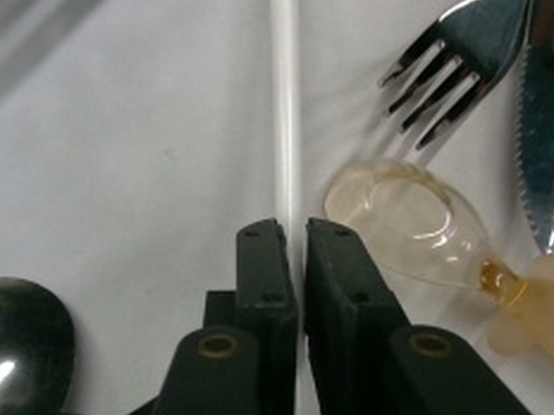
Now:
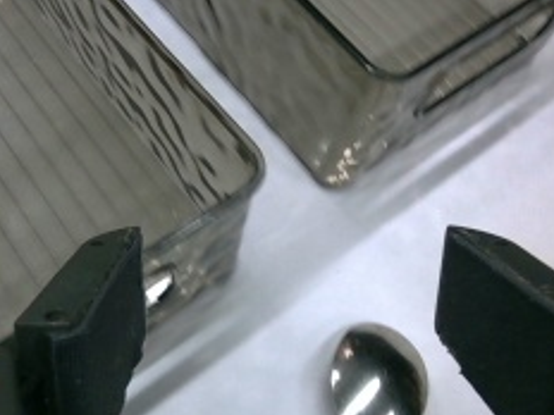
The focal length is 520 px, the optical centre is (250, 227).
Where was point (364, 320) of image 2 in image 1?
out of view
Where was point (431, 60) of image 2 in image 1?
out of view
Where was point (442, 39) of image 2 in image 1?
out of view
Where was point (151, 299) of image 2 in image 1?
out of view
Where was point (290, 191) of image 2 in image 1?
out of view
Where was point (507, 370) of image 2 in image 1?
on the gripper
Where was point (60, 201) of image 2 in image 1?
out of view
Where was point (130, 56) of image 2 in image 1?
out of view
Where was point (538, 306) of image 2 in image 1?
on the gripper
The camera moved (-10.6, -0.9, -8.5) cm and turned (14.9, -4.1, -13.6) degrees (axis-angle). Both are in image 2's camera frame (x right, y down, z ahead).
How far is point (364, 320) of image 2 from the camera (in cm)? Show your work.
In image 1: out of view, so can't triangulate
Depth by eye ≈ 20.6 cm
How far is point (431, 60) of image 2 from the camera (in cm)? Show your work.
In image 1: out of view, so can't triangulate
Depth by eye ≈ 16.3 cm
